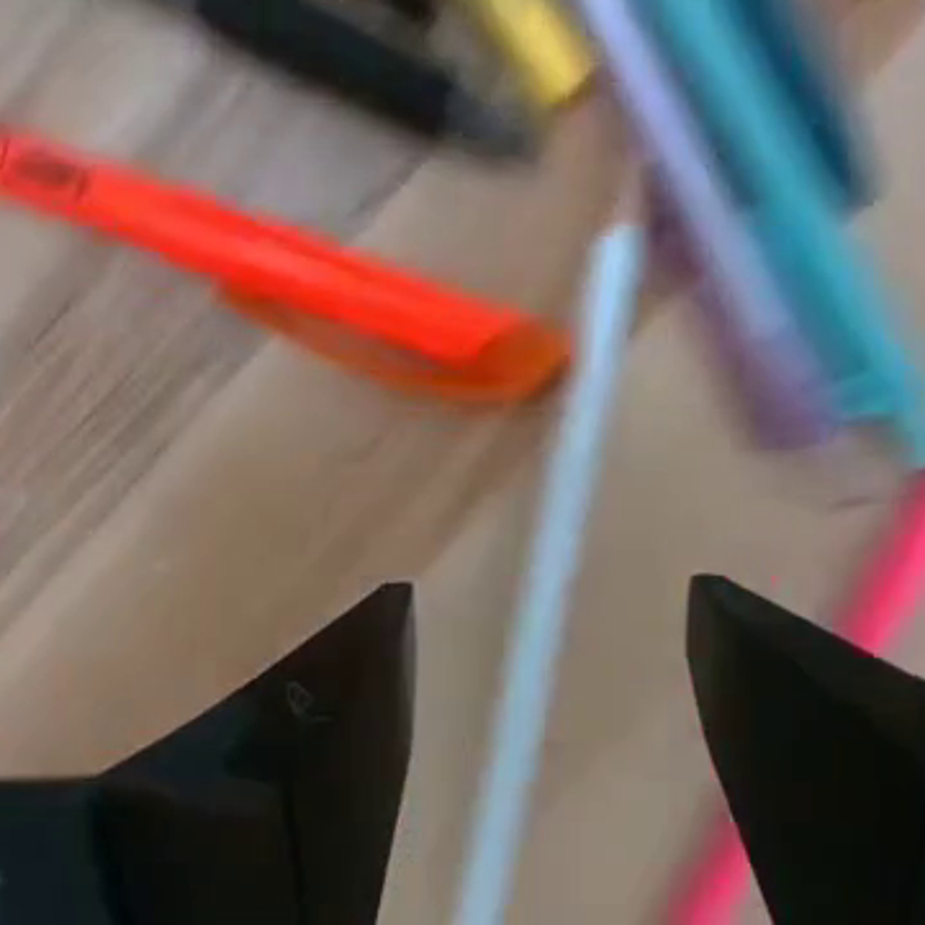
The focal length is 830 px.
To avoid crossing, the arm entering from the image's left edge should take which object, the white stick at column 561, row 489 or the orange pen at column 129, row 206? the orange pen
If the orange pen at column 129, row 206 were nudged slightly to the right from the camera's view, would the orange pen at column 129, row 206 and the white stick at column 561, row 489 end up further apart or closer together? closer together
